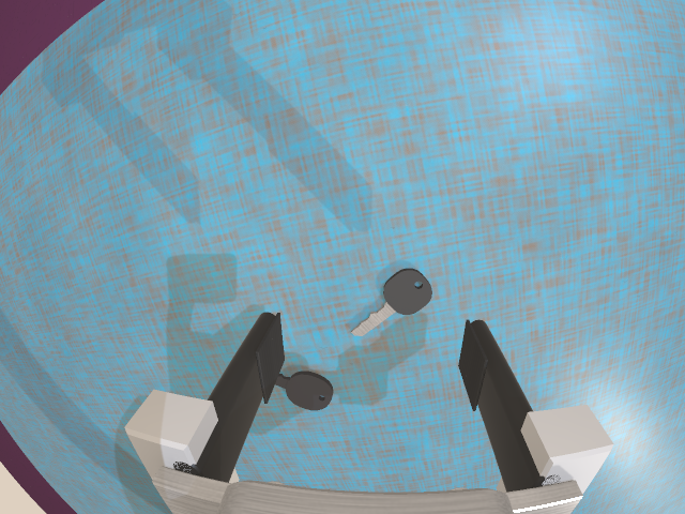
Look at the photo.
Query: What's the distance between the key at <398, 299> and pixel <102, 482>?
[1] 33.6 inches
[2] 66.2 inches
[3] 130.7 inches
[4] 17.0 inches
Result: 4
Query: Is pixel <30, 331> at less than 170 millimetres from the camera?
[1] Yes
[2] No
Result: 2
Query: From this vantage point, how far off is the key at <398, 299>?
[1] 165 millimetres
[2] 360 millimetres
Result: 1
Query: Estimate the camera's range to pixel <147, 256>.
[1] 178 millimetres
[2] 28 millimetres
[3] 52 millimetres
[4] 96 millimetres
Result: 1
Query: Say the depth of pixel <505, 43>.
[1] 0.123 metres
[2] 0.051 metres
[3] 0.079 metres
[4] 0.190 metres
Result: 1
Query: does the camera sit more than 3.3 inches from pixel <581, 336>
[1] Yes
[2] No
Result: 1
